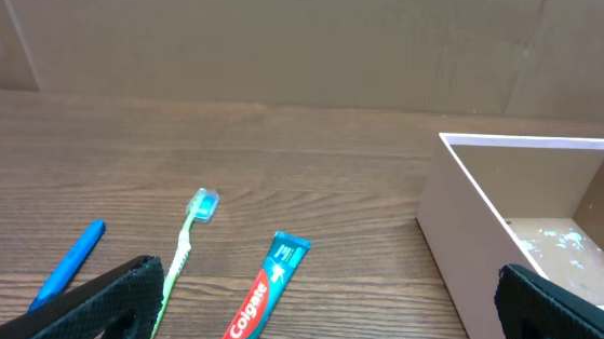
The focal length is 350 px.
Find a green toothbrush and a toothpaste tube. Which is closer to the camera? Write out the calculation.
Green toothbrush: pixel (201, 207), depth ~ 35.2 cm
Toothpaste tube: pixel (290, 247), depth ~ 31.5 cm
Depths: 31.5 < 35.2
Closer to the camera: toothpaste tube
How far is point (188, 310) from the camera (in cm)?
26.3
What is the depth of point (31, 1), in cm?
51.4
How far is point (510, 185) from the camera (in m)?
0.360
